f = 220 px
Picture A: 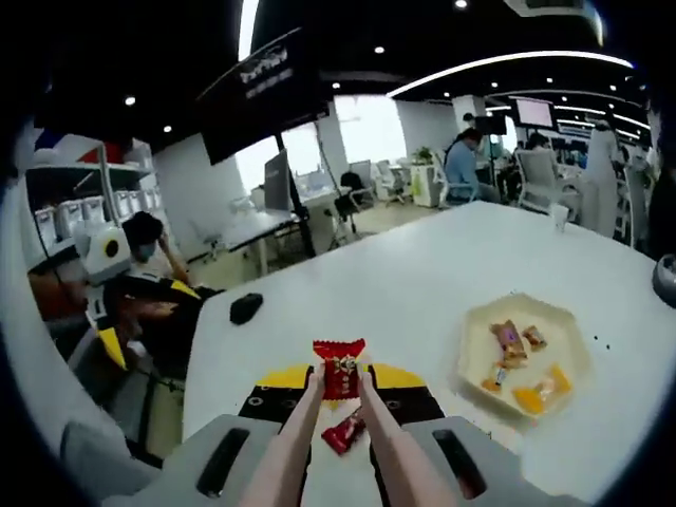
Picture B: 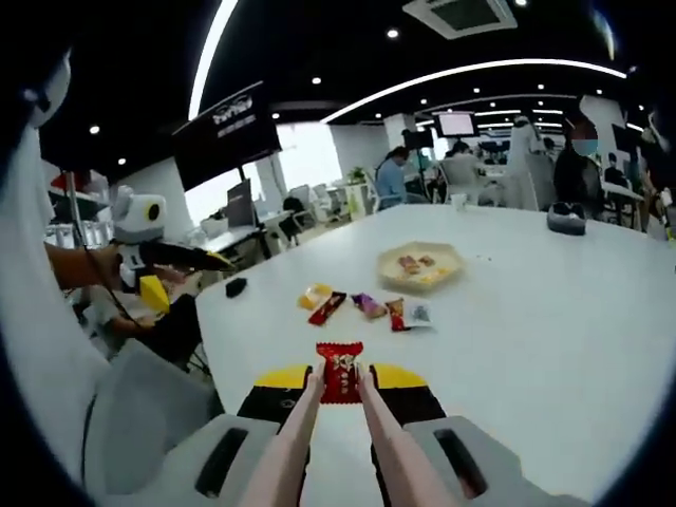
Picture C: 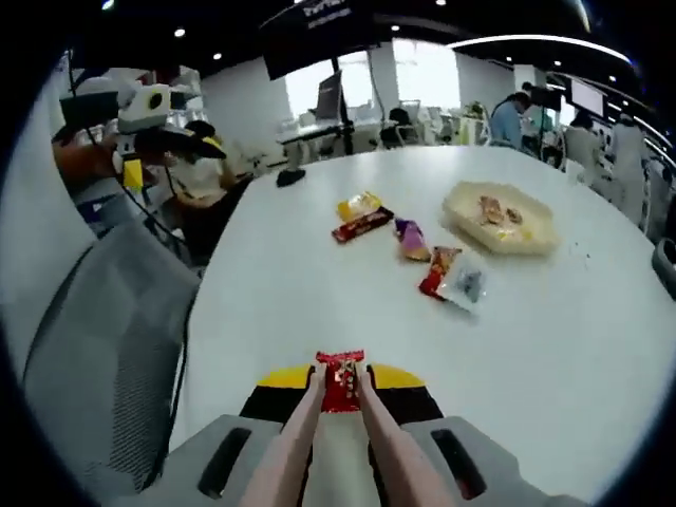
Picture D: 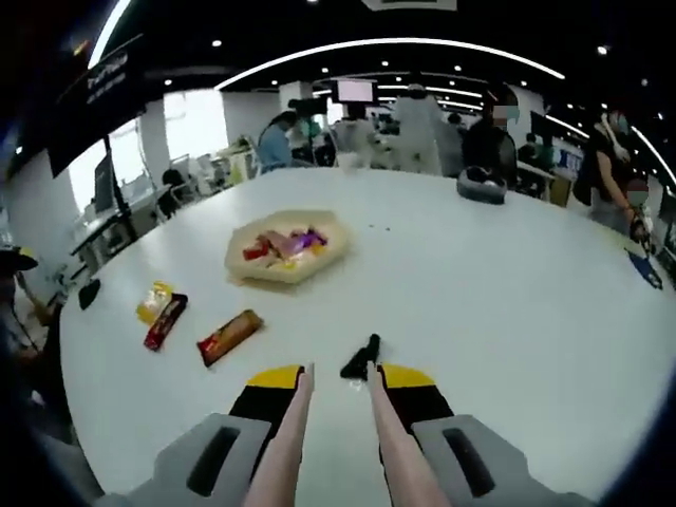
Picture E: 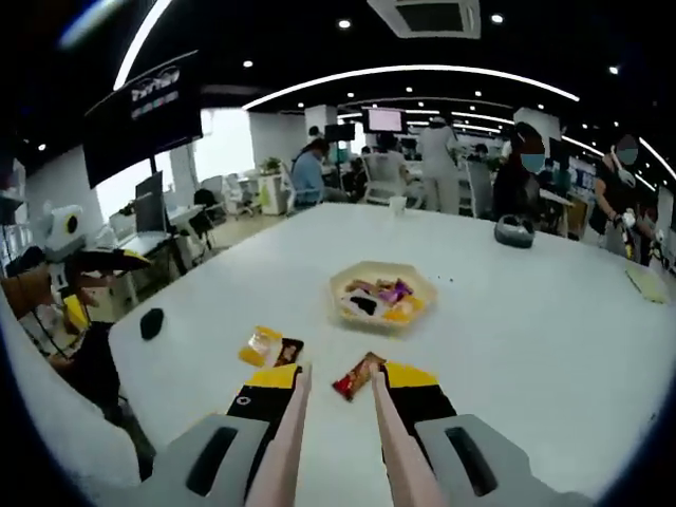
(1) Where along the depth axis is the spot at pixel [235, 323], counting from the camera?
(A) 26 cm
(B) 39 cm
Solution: B
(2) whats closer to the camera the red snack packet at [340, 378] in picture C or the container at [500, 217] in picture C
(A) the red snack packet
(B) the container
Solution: A
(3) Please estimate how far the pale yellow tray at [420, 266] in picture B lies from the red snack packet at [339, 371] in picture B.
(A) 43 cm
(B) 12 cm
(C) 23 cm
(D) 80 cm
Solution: A
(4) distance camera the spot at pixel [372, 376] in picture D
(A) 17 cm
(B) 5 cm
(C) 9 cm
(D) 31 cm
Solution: C
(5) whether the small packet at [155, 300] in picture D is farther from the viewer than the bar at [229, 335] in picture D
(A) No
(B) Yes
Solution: B
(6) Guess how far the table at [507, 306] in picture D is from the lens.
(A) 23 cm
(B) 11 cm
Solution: A
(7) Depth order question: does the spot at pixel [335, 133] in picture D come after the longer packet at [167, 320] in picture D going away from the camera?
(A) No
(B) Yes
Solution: B
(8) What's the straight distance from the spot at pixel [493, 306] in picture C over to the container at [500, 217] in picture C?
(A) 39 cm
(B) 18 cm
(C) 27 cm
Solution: B
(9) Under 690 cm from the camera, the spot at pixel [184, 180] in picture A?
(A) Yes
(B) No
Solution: A
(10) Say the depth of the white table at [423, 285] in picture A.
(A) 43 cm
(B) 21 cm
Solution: A
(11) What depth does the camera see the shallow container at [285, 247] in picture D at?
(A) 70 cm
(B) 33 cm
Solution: B
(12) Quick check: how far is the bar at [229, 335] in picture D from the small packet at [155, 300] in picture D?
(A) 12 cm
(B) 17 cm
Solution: B
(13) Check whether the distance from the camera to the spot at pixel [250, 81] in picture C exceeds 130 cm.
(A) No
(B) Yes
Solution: B
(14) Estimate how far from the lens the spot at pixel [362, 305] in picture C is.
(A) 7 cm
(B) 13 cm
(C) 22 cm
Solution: C
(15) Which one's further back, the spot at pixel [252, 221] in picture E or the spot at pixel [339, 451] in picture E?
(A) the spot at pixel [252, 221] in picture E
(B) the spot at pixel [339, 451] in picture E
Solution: A
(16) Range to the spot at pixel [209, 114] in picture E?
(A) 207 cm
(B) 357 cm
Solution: B
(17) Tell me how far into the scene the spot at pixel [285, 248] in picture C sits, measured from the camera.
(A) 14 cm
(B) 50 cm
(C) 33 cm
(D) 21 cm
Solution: C
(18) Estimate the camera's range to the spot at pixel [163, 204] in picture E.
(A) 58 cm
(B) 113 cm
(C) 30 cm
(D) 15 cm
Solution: A
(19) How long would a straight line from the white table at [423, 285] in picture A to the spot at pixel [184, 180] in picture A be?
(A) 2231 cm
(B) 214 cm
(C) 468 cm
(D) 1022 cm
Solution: C
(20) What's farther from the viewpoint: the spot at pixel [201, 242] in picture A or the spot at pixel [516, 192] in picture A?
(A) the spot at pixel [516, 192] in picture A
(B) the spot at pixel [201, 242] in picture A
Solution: B
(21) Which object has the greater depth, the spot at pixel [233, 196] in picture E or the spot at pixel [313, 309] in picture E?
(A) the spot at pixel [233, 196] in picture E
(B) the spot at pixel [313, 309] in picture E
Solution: A
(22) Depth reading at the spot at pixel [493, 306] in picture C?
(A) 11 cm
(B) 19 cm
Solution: B
